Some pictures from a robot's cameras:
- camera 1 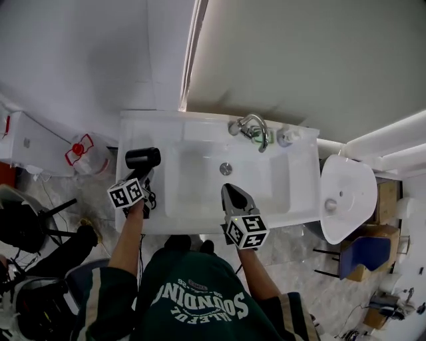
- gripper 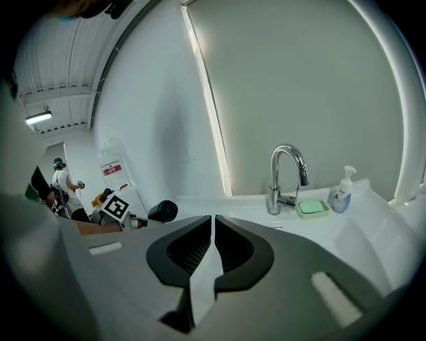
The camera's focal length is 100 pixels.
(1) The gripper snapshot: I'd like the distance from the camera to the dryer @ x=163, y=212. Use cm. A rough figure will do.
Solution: ~28 centimetres
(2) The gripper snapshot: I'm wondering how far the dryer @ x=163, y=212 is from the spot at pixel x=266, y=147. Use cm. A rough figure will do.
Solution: ~50 centimetres
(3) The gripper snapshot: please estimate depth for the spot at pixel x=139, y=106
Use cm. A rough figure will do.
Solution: ~56 centimetres
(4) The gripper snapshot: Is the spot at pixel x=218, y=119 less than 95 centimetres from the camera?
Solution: yes
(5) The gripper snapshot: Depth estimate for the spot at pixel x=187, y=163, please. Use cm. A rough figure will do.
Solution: ~51 centimetres
